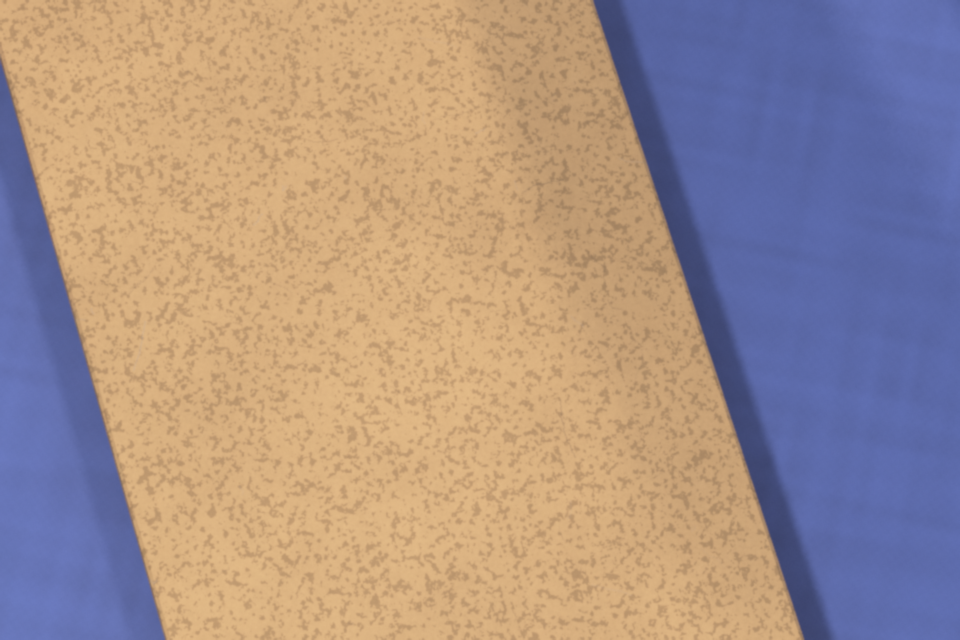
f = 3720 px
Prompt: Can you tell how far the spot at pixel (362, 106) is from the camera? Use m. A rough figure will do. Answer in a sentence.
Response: The distance from the camera to the spot at pixel (362, 106) comes out to 0.82 meters.

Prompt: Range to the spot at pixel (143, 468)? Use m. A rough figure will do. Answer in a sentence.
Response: The scene depth at the spot at pixel (143, 468) is 0.79 meters.

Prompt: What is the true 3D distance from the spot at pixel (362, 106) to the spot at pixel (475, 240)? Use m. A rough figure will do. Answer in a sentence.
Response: A straight line from the spot at pixel (362, 106) to the spot at pixel (475, 240) would be 0.04 meters long.

